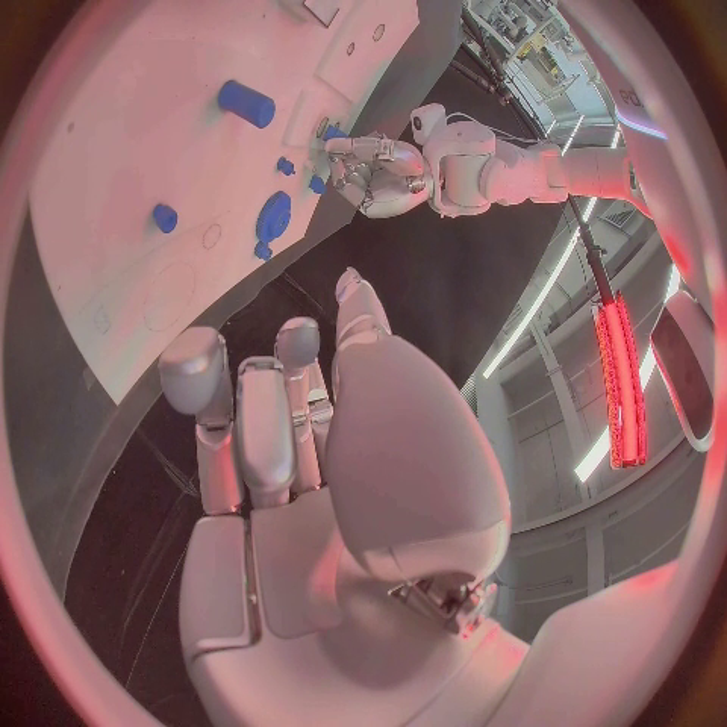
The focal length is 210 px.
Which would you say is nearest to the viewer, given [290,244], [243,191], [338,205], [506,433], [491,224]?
[243,191]

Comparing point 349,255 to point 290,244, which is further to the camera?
point 349,255

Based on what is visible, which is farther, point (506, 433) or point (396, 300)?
point (506, 433)

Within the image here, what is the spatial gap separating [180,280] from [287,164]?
0.489ft

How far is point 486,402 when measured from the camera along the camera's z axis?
197.8 cm

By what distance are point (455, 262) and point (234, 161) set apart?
1126mm

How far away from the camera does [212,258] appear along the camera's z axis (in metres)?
0.174

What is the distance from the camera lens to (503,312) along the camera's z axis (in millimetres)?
1091

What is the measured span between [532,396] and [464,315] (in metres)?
1.915

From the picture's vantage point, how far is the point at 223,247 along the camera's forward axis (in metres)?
0.183

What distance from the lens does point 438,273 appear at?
1.022 m

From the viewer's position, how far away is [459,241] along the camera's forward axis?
0.945 metres

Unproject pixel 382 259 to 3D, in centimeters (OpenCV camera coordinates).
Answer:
(13.0, -43.0, 100.5)

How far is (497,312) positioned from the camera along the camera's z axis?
1093 millimetres

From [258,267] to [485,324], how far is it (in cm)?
127.8

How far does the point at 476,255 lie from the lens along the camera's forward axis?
96.8 cm

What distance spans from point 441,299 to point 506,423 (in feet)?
6.170

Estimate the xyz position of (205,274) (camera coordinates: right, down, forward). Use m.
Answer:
(-0.165, -0.076, 0.177)

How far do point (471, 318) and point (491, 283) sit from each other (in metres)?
0.211

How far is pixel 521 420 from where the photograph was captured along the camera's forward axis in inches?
82.31

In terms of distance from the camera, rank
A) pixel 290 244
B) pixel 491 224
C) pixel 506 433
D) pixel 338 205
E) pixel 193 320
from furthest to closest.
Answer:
1. pixel 506 433
2. pixel 491 224
3. pixel 338 205
4. pixel 290 244
5. pixel 193 320

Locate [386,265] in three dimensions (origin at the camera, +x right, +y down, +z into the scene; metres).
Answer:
(0.155, -0.407, 1.017)

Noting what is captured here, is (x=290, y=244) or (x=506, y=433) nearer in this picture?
(x=290, y=244)
